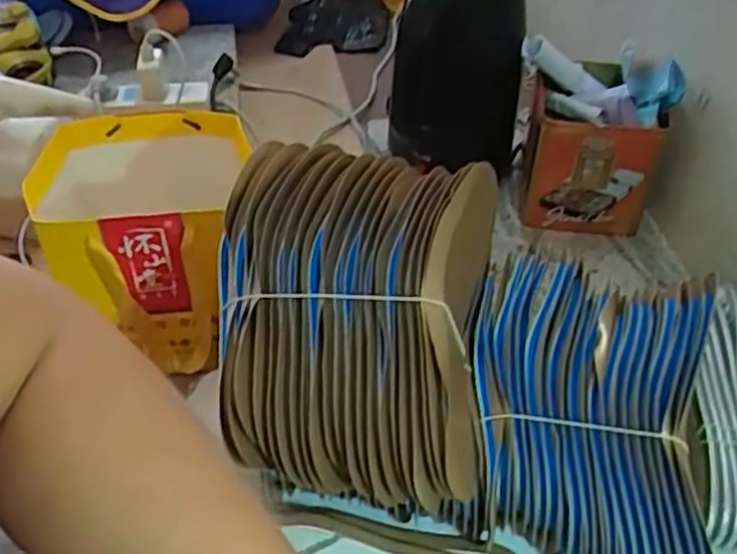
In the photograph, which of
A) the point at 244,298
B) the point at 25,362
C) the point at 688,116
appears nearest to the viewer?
the point at 25,362

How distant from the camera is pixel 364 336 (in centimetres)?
51.4

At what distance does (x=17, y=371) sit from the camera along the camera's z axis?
26.3 centimetres

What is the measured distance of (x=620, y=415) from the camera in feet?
1.786

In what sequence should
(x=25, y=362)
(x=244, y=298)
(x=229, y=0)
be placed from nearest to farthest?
(x=25, y=362) → (x=244, y=298) → (x=229, y=0)

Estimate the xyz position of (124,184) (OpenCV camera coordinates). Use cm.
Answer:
(-25.7, -9.7, 79.9)

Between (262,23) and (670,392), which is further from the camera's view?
(262,23)

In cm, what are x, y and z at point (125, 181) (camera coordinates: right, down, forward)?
(-25.5, -10.0, 79.5)

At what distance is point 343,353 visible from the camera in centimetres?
51.5

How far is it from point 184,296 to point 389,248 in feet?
0.776

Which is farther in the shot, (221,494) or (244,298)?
(244,298)

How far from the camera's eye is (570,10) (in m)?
0.961

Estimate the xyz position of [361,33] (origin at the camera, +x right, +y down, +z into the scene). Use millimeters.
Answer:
(-13, -421, 1305)

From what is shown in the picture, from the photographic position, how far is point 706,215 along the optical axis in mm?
795

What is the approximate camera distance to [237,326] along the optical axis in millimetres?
520

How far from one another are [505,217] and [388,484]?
0.451 meters

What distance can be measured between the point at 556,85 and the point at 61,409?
0.711 metres

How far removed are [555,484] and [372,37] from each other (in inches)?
37.06

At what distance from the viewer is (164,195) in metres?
0.813

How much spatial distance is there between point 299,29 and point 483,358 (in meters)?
0.826

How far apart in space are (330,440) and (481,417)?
0.431 feet

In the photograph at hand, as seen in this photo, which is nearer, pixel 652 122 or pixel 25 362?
pixel 25 362

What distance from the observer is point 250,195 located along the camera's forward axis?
1.870 feet
